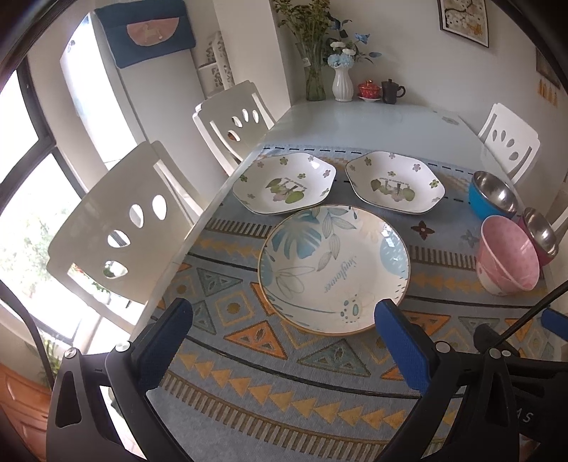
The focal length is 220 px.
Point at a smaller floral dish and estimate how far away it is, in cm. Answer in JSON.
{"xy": [275, 185], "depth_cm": 42.5}
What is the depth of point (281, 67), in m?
0.673
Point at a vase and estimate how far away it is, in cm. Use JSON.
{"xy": [342, 87], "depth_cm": 72.6}
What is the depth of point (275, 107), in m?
0.828
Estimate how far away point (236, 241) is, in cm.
35.5
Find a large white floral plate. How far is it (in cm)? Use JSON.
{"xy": [330, 262], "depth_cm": 29.1}
